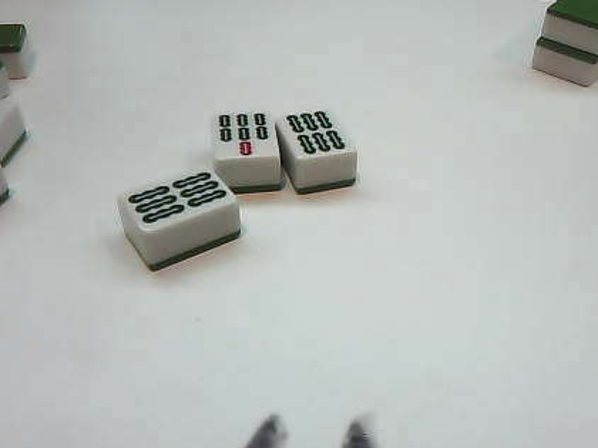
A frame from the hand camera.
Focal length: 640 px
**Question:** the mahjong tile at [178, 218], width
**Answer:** Something like 4.8 cm.

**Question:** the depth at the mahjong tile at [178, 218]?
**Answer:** I'd say 27.4 cm.

